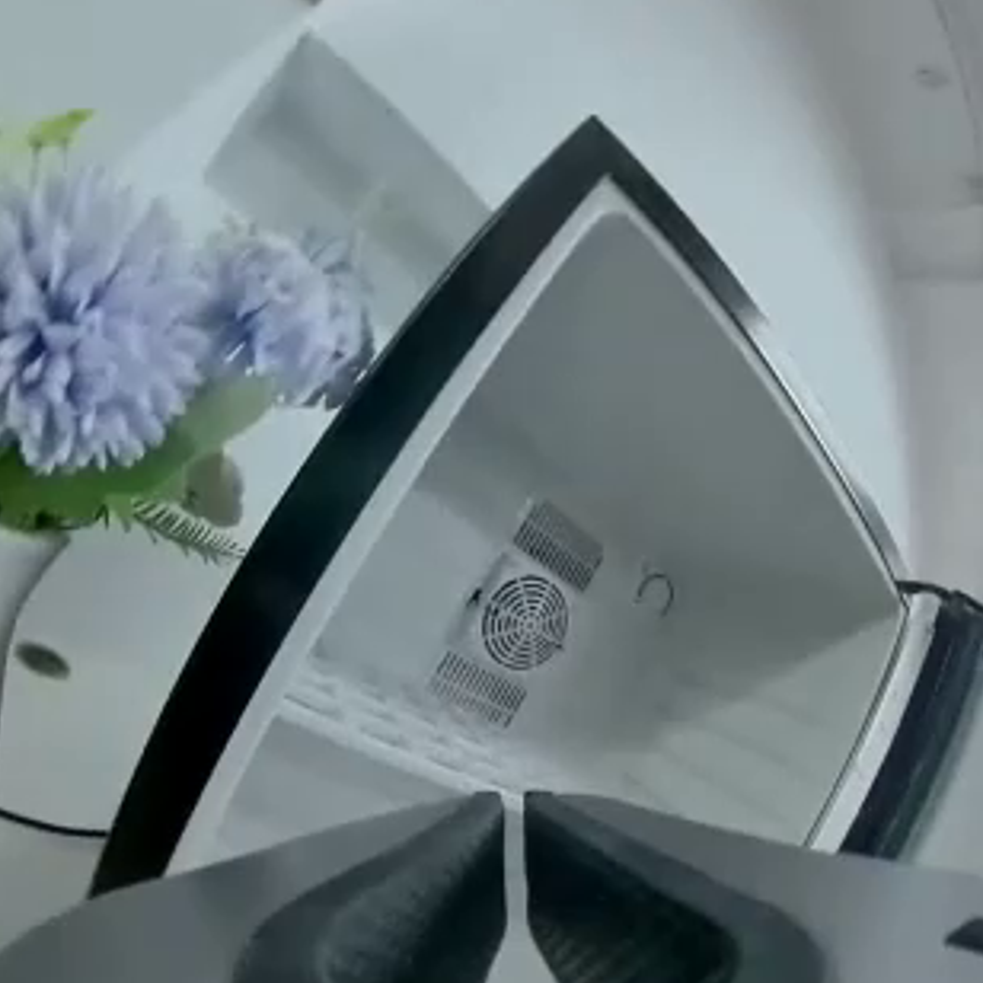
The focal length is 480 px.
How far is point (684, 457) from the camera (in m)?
0.291
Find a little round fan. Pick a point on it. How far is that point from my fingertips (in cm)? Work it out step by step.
Where the fingertips would meet: at (537, 784), depth ≈ 11.0 cm
Little round fan: at (518, 620), depth ≈ 40.5 cm
Forward = object depth - fingertip depth = 40.5 - 11.0 = 29.5 cm
Right of the fingertips ≈ 0.4 cm
Down from the fingertips ≈ -0.5 cm
Straight-line distance = √(forward² + right² + down²) = √(29.5² + 0.4² + (-0.5)²) = 29.5 cm
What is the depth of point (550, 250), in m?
0.152
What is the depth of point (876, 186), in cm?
122.1
